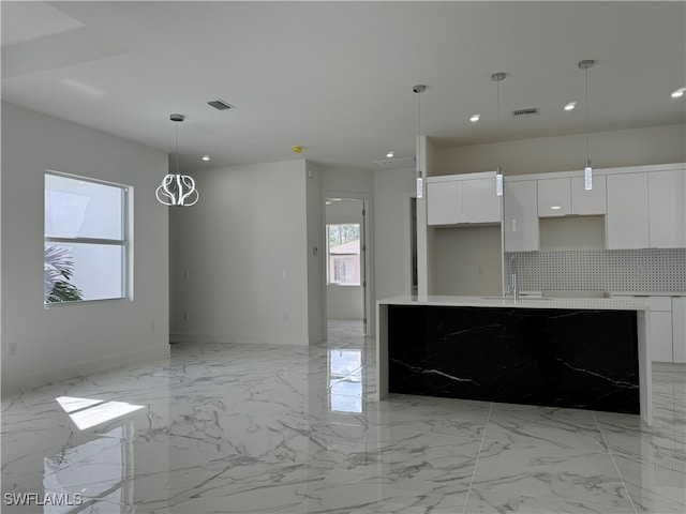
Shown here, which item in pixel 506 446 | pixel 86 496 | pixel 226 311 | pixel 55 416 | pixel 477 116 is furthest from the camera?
pixel 226 311

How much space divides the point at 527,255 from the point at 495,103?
215 cm

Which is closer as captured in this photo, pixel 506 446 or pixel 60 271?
pixel 506 446

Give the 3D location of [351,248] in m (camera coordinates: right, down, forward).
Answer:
(0.18, -0.18, 10.54)

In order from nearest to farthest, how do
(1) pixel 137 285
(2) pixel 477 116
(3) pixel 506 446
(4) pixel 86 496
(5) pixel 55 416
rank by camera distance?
(4) pixel 86 496, (3) pixel 506 446, (5) pixel 55 416, (2) pixel 477 116, (1) pixel 137 285

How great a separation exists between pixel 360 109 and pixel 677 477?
397 cm

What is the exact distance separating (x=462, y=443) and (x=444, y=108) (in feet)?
10.8

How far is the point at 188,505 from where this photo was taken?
2.28 metres

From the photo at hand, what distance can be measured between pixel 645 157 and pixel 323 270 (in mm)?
4727

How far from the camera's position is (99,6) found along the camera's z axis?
2.92 metres

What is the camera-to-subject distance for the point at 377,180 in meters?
7.98

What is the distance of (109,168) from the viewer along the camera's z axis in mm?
5668

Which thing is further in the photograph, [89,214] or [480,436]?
[89,214]

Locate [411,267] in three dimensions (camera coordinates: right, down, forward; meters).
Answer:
(1.12, 0.17, 7.67)

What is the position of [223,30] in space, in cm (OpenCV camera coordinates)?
(-82, -156, 319)

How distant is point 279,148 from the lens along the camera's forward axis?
6469 millimetres

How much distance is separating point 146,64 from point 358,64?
1.71 metres

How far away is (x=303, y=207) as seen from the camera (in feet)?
23.4

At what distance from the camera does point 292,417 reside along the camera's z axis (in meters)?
3.66

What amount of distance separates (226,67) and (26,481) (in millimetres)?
3151

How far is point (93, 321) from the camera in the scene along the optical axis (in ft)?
17.8

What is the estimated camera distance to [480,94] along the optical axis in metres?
4.46

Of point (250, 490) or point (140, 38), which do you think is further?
point (140, 38)
